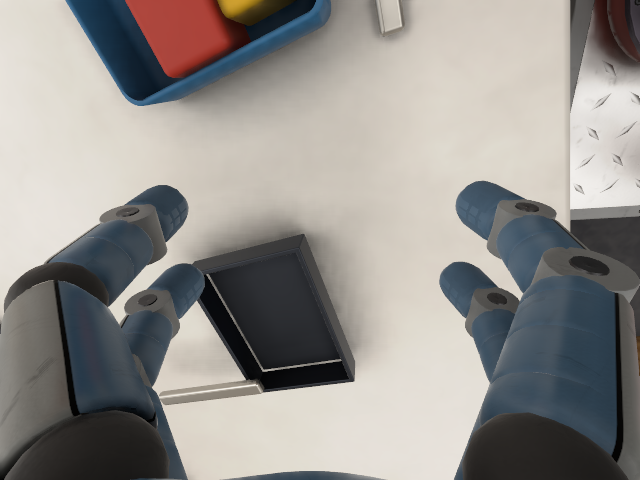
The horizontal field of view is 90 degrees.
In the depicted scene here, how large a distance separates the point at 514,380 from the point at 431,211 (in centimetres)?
19.1

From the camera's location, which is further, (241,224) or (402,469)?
(402,469)

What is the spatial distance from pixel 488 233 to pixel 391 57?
132 millimetres

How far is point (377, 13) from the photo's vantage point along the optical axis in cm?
17.4

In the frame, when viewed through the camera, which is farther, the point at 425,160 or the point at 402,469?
the point at 402,469

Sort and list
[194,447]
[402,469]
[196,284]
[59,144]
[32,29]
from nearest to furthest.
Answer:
[196,284] → [32,29] → [59,144] → [402,469] → [194,447]

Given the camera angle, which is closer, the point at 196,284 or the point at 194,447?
the point at 196,284

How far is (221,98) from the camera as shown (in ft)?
0.690

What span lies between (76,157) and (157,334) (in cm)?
20.9

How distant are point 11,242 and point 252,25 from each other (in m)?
0.295

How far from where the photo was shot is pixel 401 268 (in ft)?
0.833

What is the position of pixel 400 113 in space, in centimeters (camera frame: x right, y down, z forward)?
(5.1, -8.0, 20.1)

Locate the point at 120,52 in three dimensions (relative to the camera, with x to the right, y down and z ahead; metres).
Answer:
(-0.112, -0.106, 0.180)

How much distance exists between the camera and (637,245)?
0.989 meters

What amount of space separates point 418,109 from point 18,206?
0.331 metres

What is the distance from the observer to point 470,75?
0.187 m

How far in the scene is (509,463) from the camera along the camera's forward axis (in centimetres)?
3.8

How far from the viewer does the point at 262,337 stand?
295 mm

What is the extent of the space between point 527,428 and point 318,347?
0.264 m

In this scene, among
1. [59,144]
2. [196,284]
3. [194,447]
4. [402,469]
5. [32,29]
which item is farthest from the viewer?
[194,447]

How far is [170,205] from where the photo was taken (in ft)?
0.379

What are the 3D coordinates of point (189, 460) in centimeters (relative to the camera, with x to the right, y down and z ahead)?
(-17.9, 30.3, 43.9)

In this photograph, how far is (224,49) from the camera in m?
0.156
